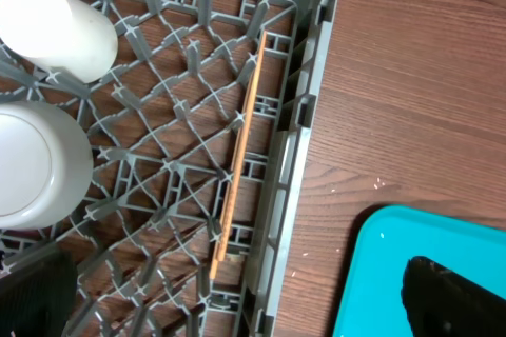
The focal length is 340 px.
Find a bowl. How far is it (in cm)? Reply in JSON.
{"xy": [8, 163], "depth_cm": 26.4}
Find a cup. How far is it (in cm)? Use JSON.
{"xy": [56, 30], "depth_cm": 25.8}
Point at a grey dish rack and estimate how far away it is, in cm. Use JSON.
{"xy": [313, 63], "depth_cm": 29.9}
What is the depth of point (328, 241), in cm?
39.6
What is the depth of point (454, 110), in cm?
42.3
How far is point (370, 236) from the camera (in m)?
0.399
